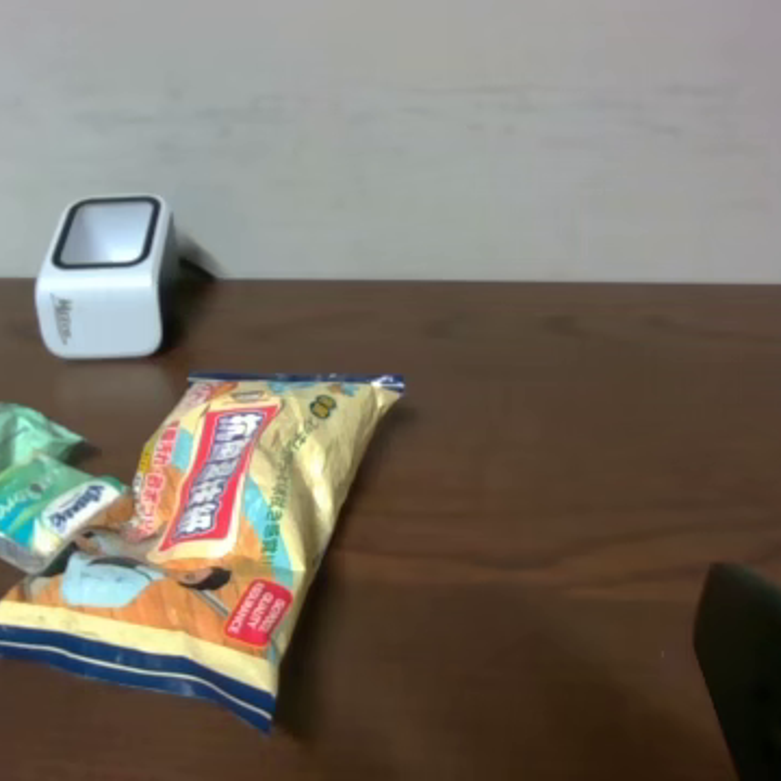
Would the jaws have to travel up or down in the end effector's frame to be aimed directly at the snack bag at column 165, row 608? In gripper coordinates, pointing straight at the snack bag at column 165, row 608 requires the gripper to move down.
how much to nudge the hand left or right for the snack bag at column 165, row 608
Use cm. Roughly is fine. Roughly 6 cm to the left for the snack bag at column 165, row 608.
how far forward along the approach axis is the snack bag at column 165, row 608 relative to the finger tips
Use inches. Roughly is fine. 5 in forward.
